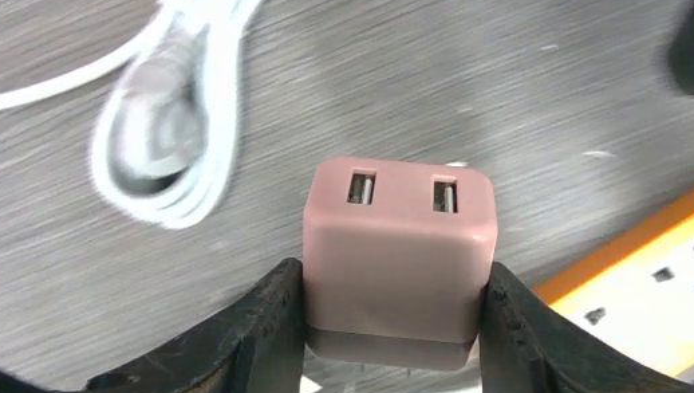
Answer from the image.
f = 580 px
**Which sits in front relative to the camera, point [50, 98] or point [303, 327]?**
point [303, 327]

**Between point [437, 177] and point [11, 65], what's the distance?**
22.5 centimeters

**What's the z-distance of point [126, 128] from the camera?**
22.0 centimeters

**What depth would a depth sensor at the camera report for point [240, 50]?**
25.6 centimeters

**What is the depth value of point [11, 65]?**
26.7 centimeters

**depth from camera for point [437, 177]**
12.6 centimeters

